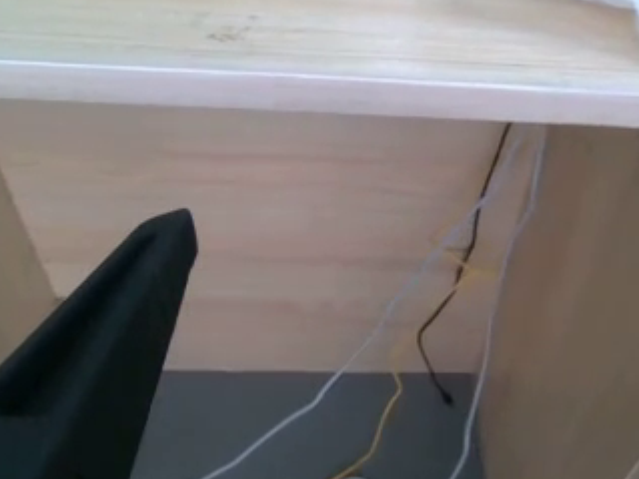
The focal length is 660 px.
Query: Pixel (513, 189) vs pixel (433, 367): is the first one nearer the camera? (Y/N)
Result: Y
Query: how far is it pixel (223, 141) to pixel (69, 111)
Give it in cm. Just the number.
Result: 19.9
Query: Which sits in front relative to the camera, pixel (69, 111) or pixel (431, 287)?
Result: pixel (69, 111)
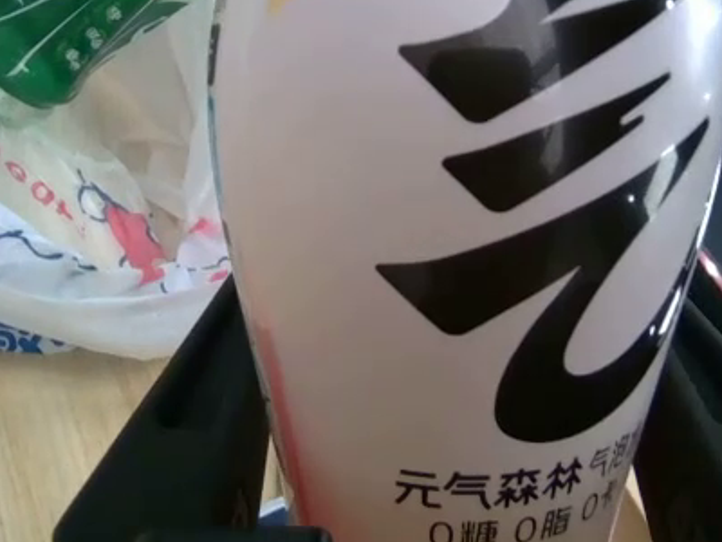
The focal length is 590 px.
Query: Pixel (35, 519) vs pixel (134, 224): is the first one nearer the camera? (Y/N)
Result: Y
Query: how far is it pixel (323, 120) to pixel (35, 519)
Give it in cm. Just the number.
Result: 18.1
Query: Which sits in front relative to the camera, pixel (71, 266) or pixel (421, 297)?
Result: pixel (421, 297)
